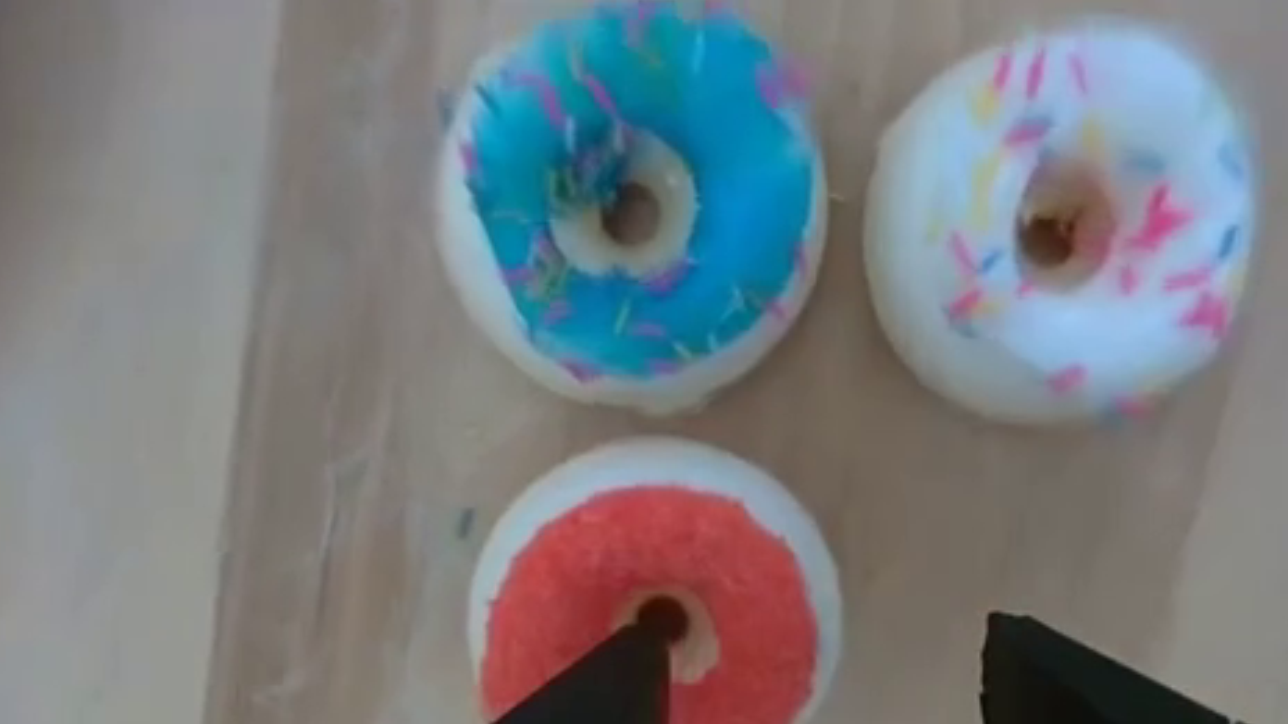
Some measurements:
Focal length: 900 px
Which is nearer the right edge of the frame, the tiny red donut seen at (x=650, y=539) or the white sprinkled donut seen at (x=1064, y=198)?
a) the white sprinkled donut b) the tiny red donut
a
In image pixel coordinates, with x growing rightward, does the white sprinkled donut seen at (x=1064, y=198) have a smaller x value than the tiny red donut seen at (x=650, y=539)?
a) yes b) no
b
